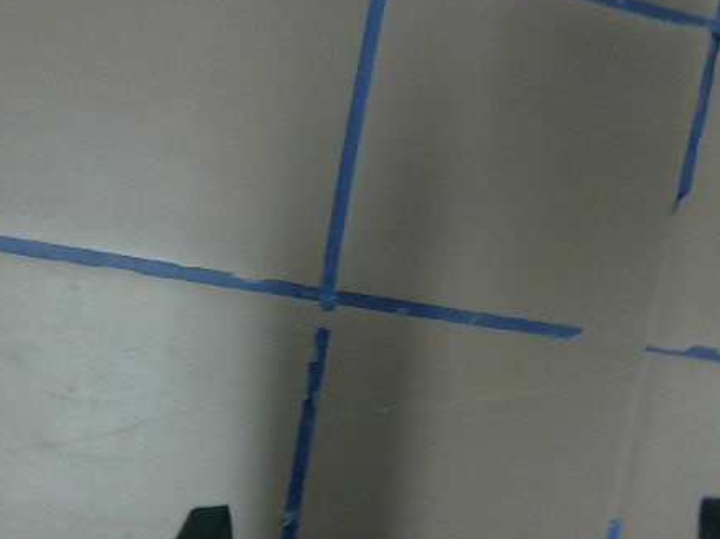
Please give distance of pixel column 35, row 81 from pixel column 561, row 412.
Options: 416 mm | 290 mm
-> 416 mm
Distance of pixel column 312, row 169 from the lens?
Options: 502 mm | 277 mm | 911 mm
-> 502 mm
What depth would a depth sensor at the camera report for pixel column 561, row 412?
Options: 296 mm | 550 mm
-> 550 mm
